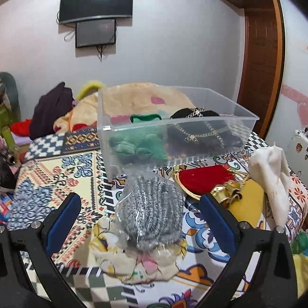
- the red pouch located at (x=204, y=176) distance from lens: 7.2 in
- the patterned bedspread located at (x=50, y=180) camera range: 6.5 in
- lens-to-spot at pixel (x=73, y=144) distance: 9.2 in
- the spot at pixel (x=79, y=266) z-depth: 3.5 in
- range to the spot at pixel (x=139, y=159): 6.9 in
